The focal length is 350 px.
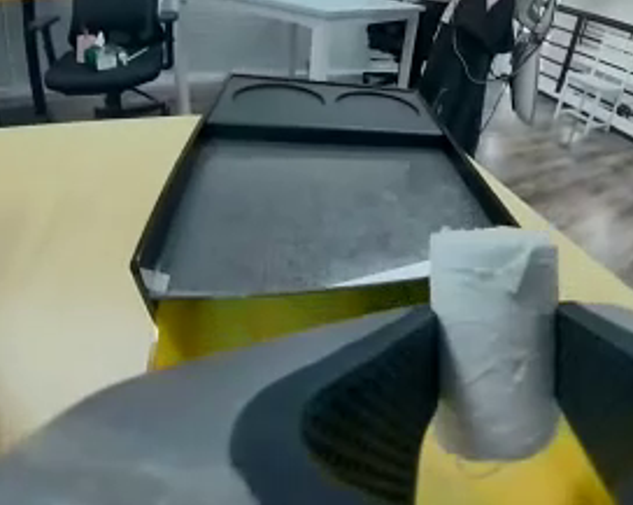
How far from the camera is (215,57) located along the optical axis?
224.6cm

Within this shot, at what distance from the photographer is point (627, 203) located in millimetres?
1340

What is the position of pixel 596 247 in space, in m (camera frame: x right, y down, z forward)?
(1.107, 0.060, 1.163)

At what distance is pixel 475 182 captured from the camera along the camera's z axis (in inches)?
9.14

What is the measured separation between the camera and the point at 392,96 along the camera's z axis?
326 mm

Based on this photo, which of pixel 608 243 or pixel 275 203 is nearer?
pixel 275 203

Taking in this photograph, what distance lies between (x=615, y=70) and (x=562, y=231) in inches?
73.49

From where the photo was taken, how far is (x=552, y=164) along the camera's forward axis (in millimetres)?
1647

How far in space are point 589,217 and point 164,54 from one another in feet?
6.907

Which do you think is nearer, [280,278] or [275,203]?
[280,278]

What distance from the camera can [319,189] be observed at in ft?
0.807

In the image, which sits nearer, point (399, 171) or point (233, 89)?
point (399, 171)

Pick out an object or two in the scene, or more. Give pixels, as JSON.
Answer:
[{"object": "white cylinder", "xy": [494, 313]}]

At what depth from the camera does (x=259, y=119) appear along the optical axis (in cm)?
28.1

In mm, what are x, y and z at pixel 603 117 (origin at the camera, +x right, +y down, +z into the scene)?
(2232, -973, 2007)

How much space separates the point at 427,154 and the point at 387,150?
0.033 metres

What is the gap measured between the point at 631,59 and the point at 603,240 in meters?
1.769

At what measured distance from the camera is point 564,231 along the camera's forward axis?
125.4 cm
